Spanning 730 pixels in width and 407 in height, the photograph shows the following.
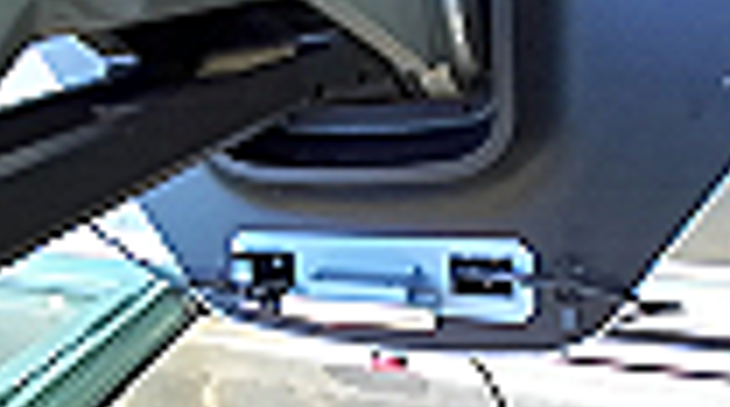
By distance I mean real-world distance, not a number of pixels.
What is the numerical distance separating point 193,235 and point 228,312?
0.227 ft

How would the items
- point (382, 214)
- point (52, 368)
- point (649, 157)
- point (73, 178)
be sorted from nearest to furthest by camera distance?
point (73, 178) < point (649, 157) < point (382, 214) < point (52, 368)

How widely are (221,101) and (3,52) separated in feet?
0.28

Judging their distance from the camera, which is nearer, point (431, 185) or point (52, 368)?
point (431, 185)

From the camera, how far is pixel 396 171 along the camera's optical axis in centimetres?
38.7

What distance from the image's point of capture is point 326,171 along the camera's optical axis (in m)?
0.42

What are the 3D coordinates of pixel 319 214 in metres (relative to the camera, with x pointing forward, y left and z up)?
(0.446, 0.032, -0.008)

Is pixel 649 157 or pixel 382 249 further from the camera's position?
pixel 382 249

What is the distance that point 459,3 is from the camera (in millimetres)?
307

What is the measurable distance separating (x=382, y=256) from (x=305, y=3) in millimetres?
211

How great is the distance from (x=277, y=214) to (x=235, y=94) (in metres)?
0.26

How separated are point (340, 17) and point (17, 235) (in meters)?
0.16

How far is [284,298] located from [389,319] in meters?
0.09

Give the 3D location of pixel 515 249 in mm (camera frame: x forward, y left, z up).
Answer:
(387, -92, -28)

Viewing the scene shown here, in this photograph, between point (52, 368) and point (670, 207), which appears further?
point (52, 368)

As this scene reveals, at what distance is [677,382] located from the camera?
0.66 meters

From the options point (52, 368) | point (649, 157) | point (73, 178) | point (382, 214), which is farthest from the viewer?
point (52, 368)

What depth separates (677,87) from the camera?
331 millimetres

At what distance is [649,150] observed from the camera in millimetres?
342

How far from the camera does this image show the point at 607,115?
34.5 centimetres

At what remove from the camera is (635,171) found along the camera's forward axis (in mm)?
347

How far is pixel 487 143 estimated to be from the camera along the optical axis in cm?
35.8

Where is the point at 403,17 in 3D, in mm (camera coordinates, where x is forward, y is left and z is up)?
(284, -17, 83)
